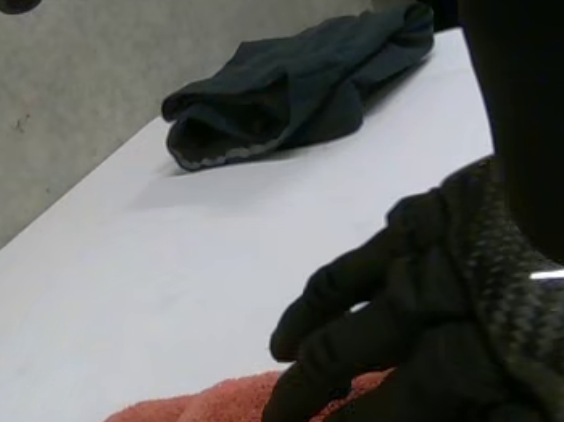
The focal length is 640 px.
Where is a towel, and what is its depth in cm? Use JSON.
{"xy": [294, 92], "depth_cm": 53.3}
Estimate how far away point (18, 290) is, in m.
0.60
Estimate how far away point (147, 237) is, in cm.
56.6
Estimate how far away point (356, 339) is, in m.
0.20
